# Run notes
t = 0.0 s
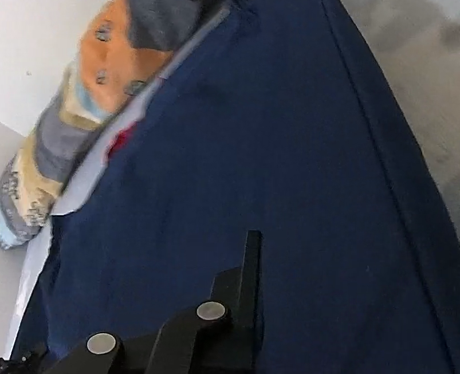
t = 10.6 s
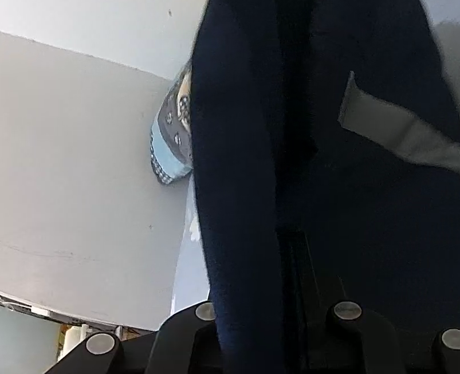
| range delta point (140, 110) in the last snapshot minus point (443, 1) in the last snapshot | 1.116 meters |
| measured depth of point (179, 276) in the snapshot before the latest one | 0.199 meters |
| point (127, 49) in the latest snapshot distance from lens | 1.372 meters |
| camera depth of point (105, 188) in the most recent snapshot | 1.231 meters |
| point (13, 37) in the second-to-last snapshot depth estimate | 0.988 meters |
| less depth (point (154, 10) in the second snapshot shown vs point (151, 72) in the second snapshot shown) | point (154, 10) in the second snapshot shown |
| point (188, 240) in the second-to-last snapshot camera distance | 0.207 meters |
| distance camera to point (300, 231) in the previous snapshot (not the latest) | 0.140 meters |
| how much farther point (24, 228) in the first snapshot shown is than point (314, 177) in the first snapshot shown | 0.799 meters |
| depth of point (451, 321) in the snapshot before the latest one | 0.078 meters |
